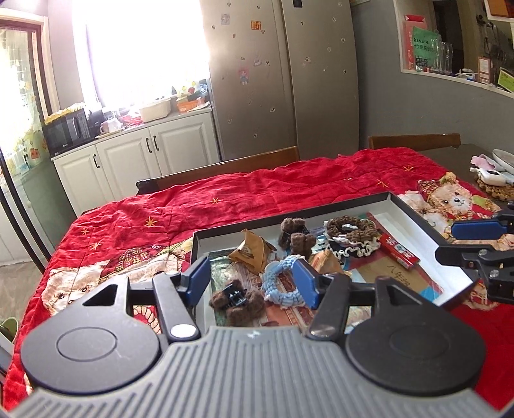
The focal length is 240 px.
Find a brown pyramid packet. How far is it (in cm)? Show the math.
Pixel: (254, 250)
Edge pixels: (245, 265), (261, 237)
Size in the image = sqrt((261 - 245)^2 + (265 - 237)^2) = 32 px
True size: about 4.0 cm
Depth = focal length * true size / size in the image = 240 * 4.0 / 32 = 30.0 cm
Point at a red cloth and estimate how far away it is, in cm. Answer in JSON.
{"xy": [159, 219], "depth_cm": 42.8}
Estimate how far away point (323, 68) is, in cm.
121.3
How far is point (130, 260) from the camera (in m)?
0.344
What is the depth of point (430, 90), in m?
0.842
